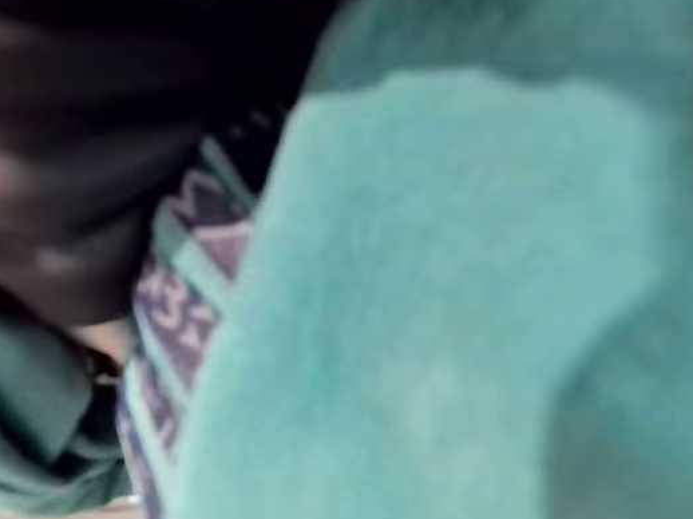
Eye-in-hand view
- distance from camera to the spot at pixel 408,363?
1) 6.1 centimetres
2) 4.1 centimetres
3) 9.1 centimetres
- 1
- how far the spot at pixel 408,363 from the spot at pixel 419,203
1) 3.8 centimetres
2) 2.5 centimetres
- 2
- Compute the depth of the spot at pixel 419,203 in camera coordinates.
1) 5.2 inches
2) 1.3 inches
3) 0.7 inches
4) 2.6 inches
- 4
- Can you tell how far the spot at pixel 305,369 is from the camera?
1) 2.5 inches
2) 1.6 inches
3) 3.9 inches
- 1
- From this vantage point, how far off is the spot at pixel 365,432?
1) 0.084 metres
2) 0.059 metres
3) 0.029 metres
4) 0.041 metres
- 2
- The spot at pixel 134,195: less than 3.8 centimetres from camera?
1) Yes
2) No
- 2
